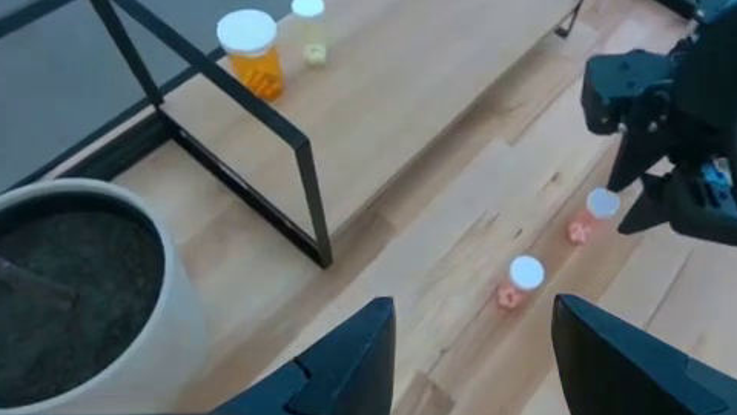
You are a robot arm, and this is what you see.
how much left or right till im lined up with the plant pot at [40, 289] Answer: Left: 215 mm.
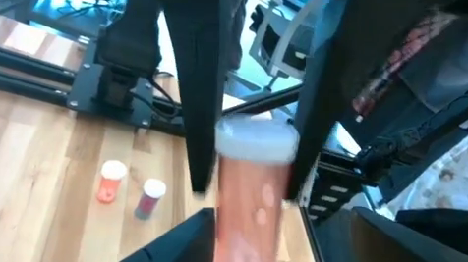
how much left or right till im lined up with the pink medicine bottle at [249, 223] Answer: Left: 12 mm.
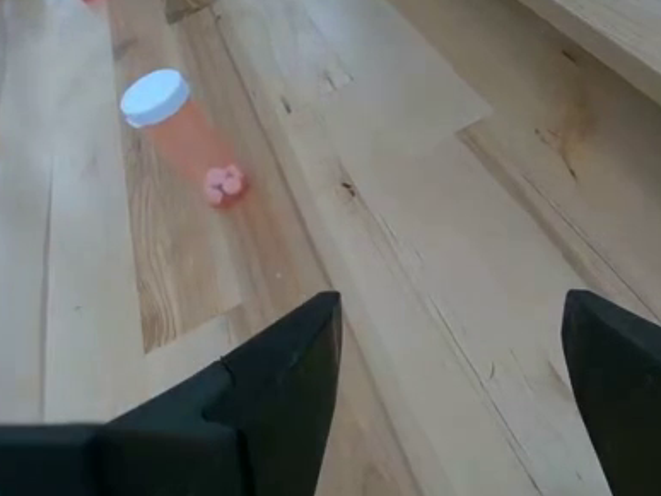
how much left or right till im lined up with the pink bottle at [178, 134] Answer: Left: 105 mm.
